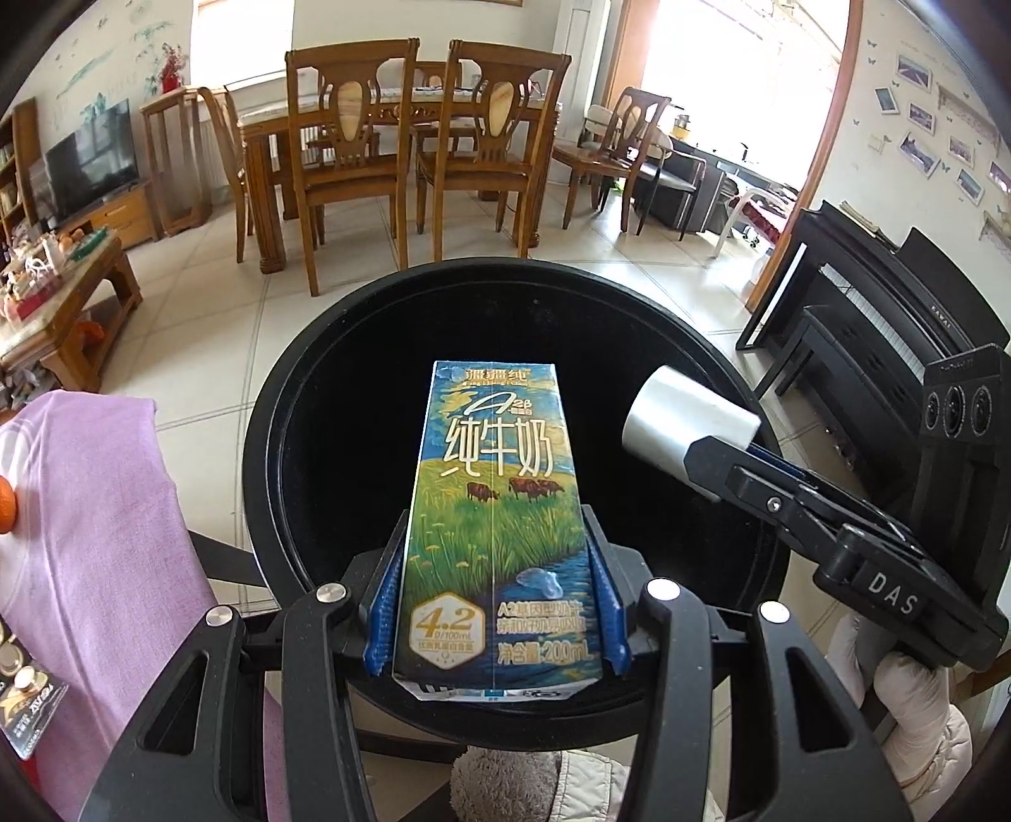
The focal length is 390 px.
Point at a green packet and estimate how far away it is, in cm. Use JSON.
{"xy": [496, 618], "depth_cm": 8.2}
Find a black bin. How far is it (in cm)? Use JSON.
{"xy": [339, 415], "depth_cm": 21.0}
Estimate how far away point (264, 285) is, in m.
1.512
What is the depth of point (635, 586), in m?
0.081
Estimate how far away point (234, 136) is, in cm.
122.6
